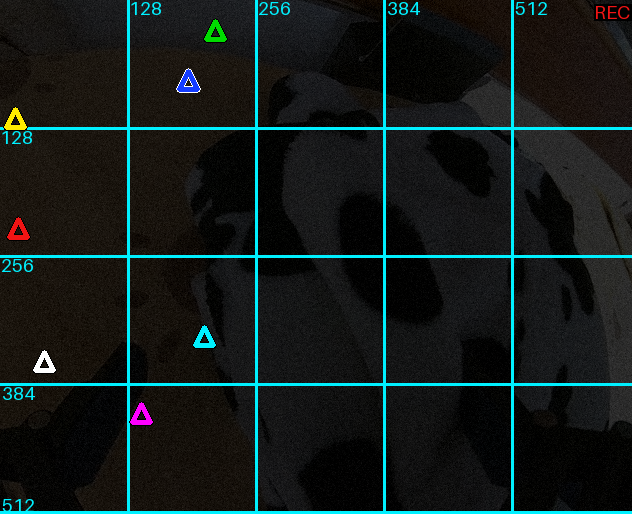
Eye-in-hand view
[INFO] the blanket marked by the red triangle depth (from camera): 10.5 centimeters.
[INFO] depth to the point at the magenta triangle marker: 10.9 centimeters.
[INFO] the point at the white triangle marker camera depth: 9.7 centimeters.
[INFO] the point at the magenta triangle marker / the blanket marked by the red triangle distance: 9.4 centimeters.
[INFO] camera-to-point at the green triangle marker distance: 17.4 centimeters.
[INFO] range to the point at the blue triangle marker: 16.0 centimeters.
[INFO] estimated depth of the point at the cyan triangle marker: 12.8 centimeters.
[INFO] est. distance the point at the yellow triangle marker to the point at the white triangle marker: 12.2 centimeters.
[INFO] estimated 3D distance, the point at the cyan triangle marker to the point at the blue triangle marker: 13.4 centimeters.
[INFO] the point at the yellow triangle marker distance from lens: 11.3 centimeters.
